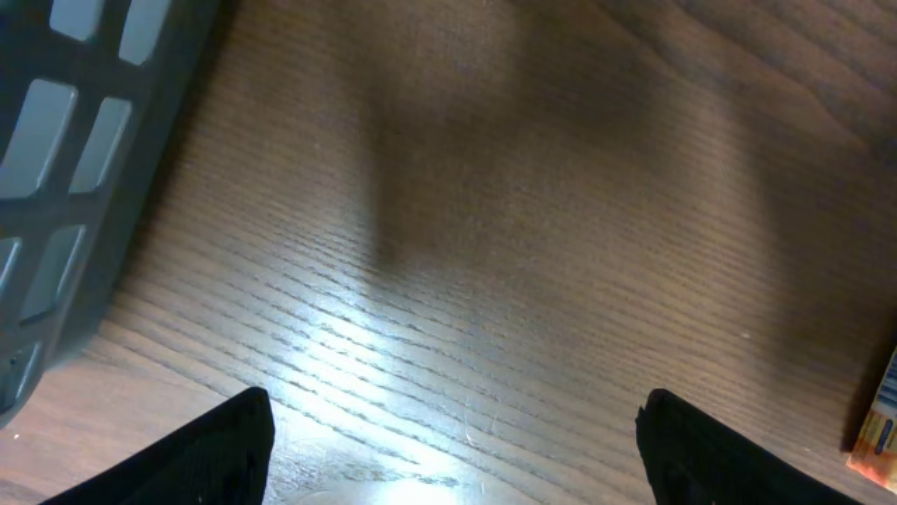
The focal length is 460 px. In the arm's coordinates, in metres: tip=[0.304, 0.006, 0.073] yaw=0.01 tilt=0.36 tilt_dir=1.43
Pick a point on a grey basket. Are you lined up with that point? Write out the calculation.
Grey basket: pixel (98, 55)
Where the gripper would land: (436, 317)
Offset right in the picture ~ -0.086 m
Offset up in the picture ~ 0.080 m
Picture right, in the arm's axes = (cos(yaw), sin(yaw)) = (cos(0.01), sin(0.01)) = (1.000, 0.010)
Picture up, in the arm's axes = (-sin(yaw), cos(yaw)) = (-0.010, 1.000)
Move = offset right * picture right + offset up * picture up = -0.086 * (1.000, 0.010) + 0.080 * (-0.010, 1.000) = (-0.087, 0.079) m
Target = tip + move = (0.304, 0.006) + (-0.087, 0.079) = (0.217, 0.085) m
Distance to move = sqrt((-0.087)**2 + 0.079**2) = 0.118 m
Lined up (within 0.02 m)? 0.118 >= 0.02, so no
